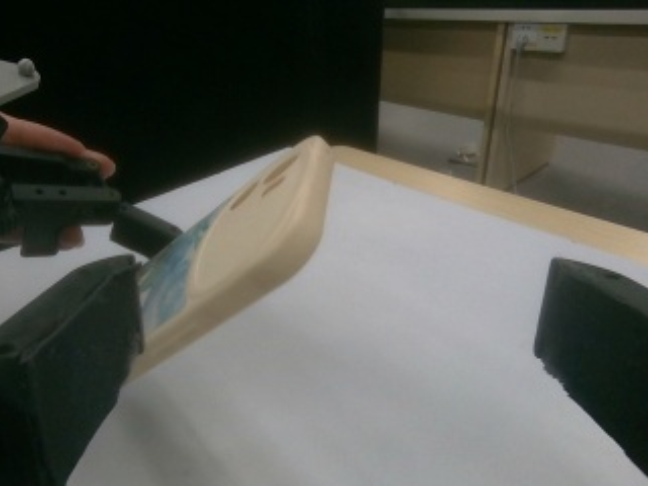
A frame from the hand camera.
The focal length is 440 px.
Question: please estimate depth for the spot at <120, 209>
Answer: The depth of the spot at <120, 209> is 0.228 metres.

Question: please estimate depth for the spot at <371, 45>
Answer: The depth of the spot at <371, 45> is 1.359 metres.

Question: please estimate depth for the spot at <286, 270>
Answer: The depth of the spot at <286, 270> is 0.125 metres.

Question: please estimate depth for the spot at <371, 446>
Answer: The depth of the spot at <371, 446> is 0.238 metres.

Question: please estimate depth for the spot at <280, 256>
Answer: The depth of the spot at <280, 256> is 0.124 metres.

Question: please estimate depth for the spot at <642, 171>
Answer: The depth of the spot at <642, 171> is 2.012 metres.

